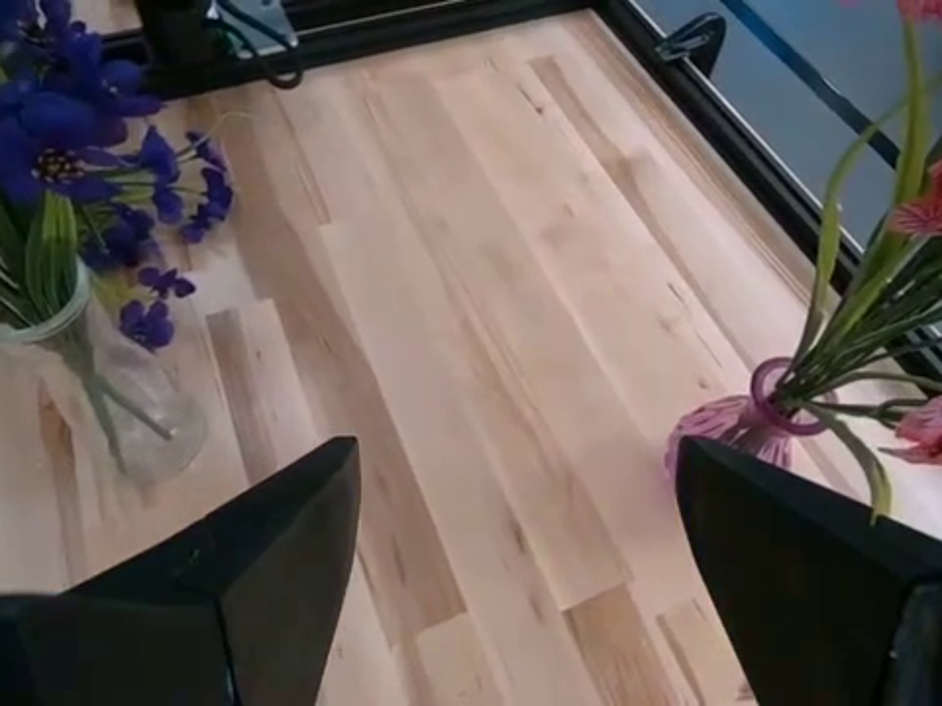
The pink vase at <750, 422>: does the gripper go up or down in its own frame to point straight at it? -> Down
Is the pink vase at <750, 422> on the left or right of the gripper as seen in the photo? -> Right
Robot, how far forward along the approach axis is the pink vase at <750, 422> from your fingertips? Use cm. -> Approximately 16.8 cm
